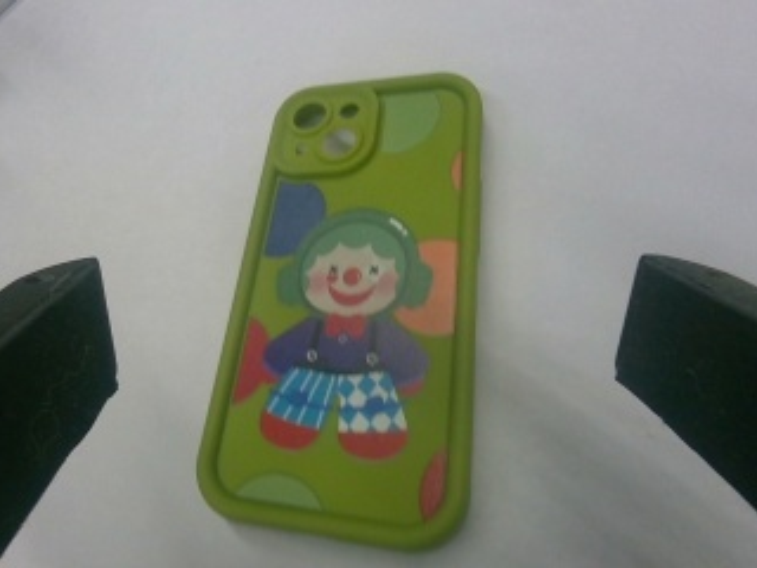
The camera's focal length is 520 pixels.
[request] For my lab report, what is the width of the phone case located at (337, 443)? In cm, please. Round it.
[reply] 7
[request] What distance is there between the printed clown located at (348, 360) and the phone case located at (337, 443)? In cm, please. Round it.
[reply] 2
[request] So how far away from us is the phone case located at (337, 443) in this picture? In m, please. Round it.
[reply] 0.14
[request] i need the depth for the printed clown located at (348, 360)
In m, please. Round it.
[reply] 0.15
